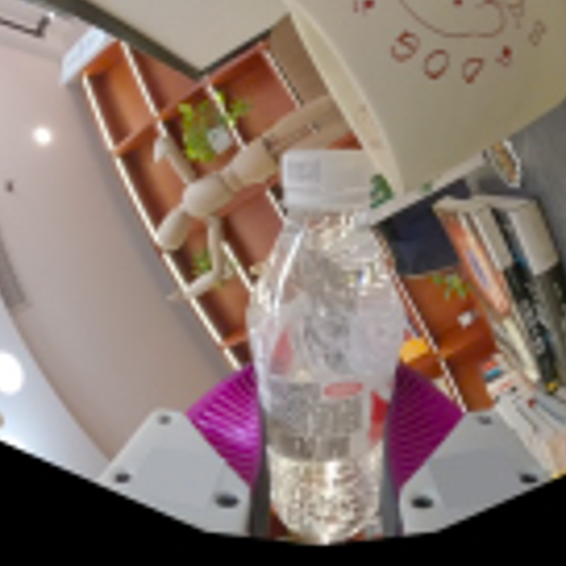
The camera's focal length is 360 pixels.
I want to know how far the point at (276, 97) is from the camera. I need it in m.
About 2.181 m
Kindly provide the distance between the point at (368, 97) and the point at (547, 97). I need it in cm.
About 7.5 cm
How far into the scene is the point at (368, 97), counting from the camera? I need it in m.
About 0.086 m
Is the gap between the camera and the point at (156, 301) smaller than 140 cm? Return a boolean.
False
